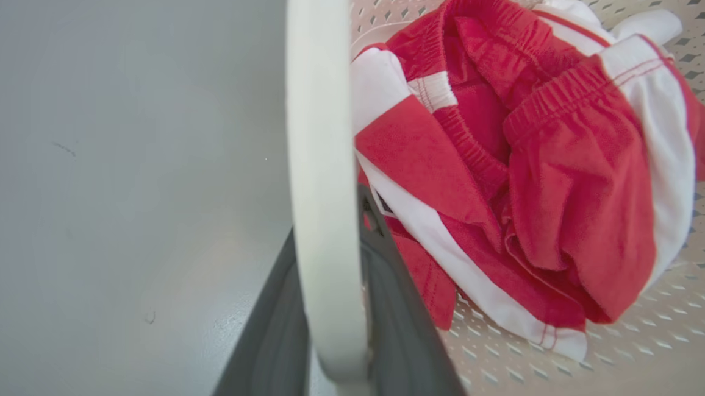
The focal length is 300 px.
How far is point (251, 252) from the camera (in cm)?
20.8
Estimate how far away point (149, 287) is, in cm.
20.0
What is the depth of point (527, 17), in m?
0.136
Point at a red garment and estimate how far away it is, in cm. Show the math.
Pixel: (521, 158)
Edge pixels: (475, 302), (561, 41)
Size in pixels = sqrt((561 - 475)**2 + (302 - 41)**2) = 275 px
Physical size ~ 12.8 cm
Depth = focal length * physical size / size in pixels = 300 * 12.8 / 275 = 14.0 cm
